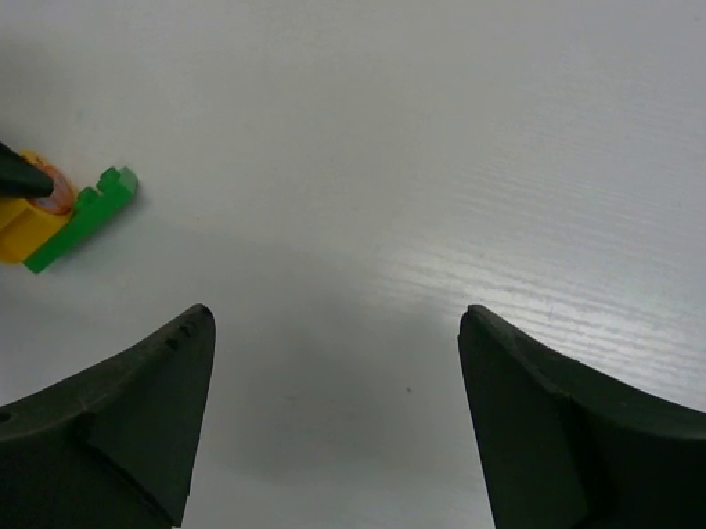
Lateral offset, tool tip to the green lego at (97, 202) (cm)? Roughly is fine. It comes to 12 centimetres to the left.
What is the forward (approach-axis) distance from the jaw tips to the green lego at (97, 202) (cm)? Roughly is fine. Roughly 11 centimetres.
